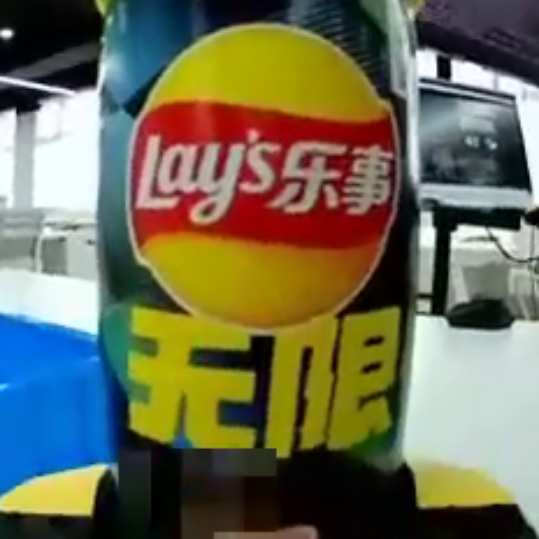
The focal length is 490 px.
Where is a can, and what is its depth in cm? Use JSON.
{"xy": [256, 61], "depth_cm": 6.2}
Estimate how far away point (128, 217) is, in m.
0.069
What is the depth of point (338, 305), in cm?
6.5
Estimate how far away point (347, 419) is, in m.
0.067
